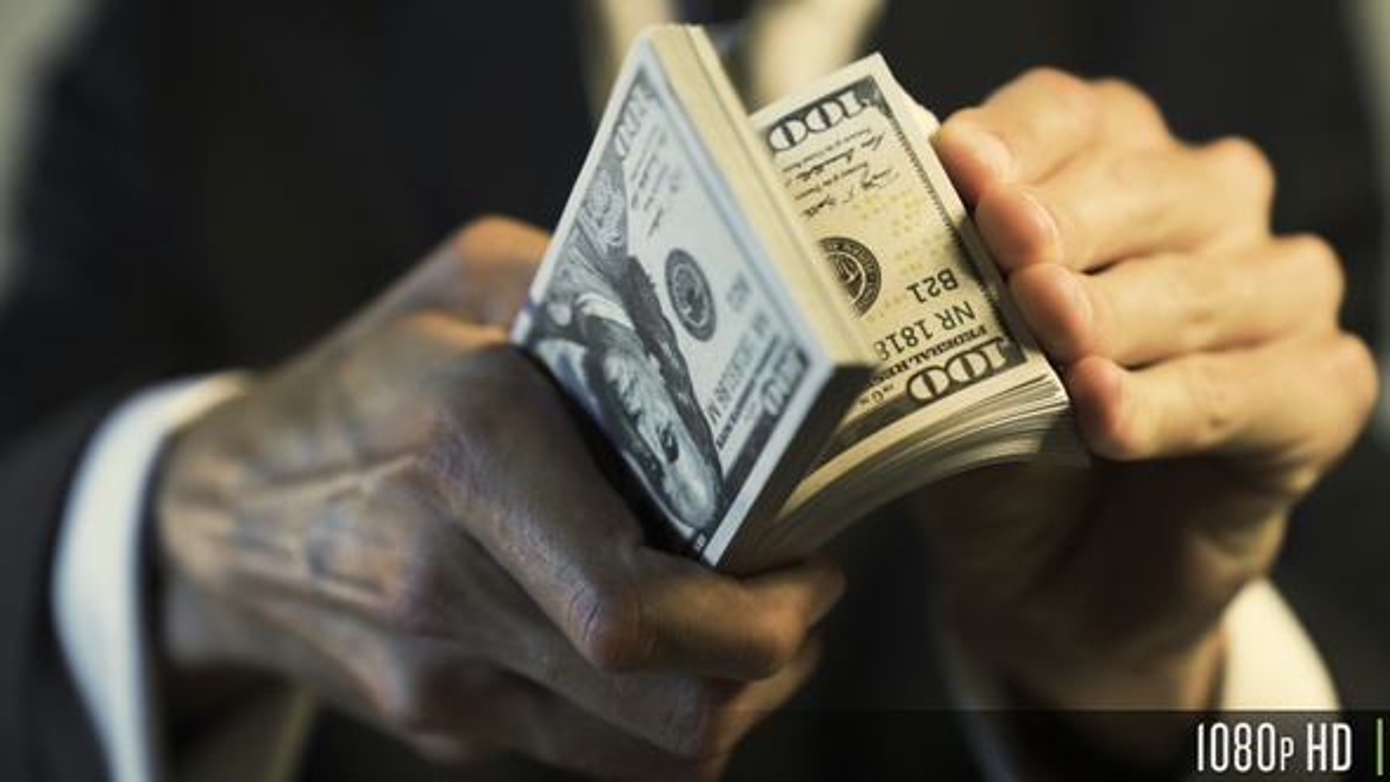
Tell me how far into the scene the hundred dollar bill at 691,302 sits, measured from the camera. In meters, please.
Around 0.345 meters.
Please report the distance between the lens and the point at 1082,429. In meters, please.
Estimated at 0.361 meters.
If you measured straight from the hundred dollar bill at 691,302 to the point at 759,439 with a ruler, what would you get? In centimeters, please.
I get 2.8 centimeters.
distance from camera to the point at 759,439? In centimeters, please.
It's roughly 33.7 centimeters from the lens.
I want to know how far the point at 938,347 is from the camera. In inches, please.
I'd estimate 13.9 inches.
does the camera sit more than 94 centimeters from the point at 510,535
No
